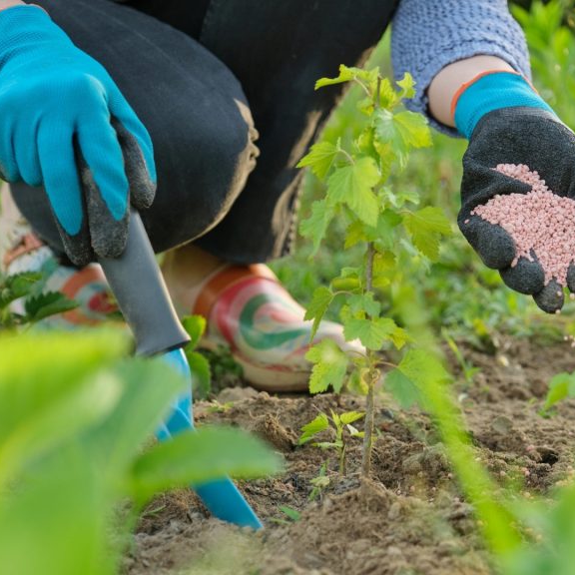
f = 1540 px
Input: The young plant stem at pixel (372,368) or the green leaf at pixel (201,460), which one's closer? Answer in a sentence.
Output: The green leaf at pixel (201,460) and the young plant stem at pixel (372,368) differ in depth, and the closer of them is the green leaf.
